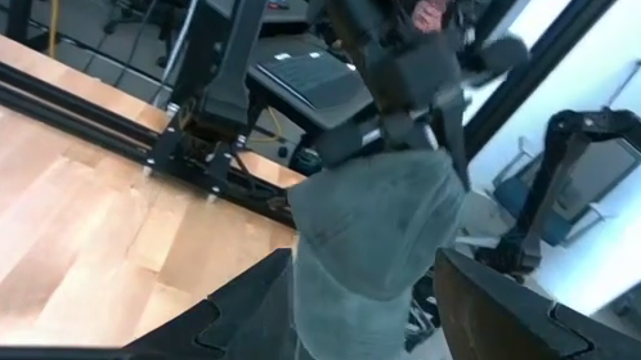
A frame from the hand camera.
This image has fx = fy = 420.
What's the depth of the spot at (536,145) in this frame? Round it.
Around 359 centimeters

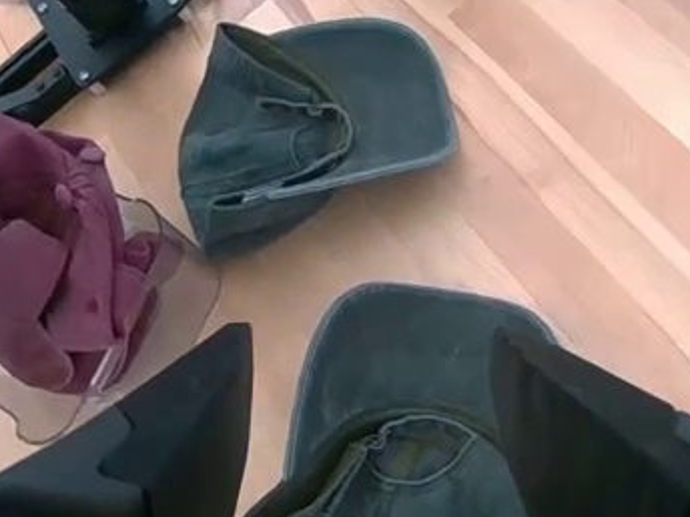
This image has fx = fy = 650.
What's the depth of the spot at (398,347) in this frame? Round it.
Around 42 centimeters

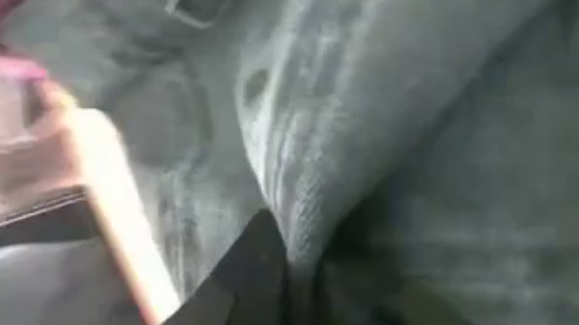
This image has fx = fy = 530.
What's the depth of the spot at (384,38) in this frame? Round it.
Around 11 centimeters

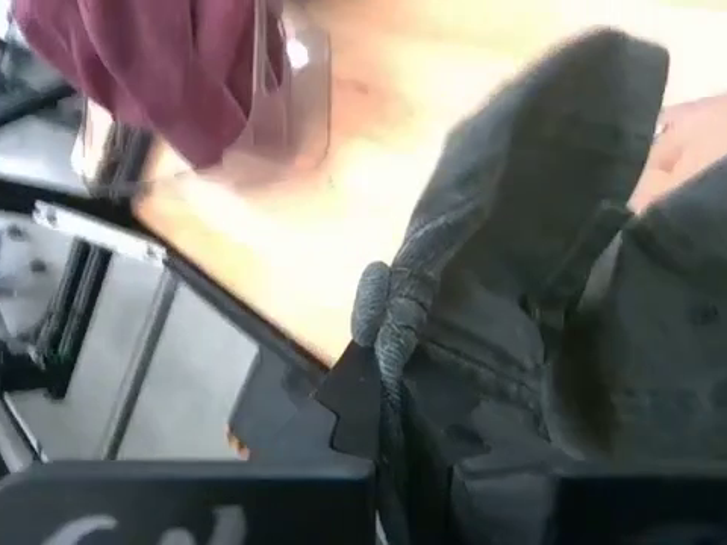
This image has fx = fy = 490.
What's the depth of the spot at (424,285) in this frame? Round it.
Around 10 centimeters

